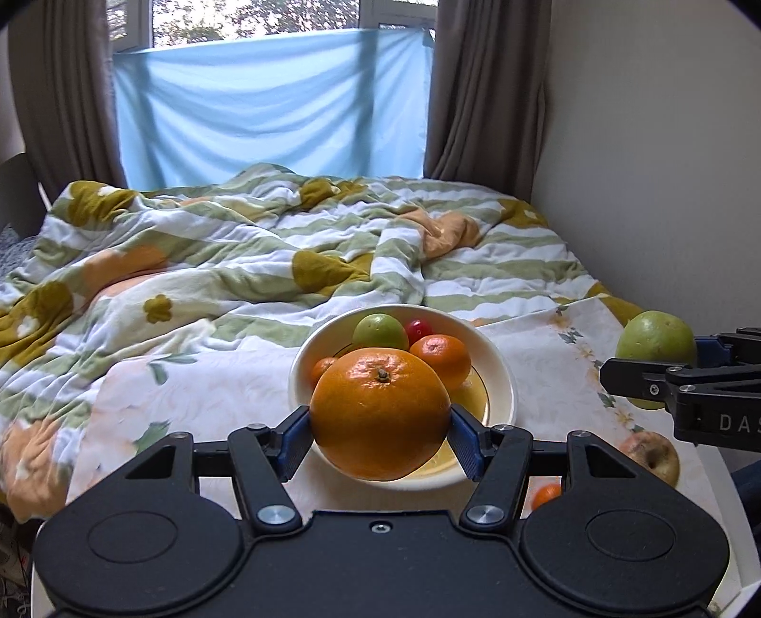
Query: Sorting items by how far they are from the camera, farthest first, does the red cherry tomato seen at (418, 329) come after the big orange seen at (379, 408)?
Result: No
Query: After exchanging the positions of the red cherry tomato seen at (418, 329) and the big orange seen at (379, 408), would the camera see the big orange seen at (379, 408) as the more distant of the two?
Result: Yes
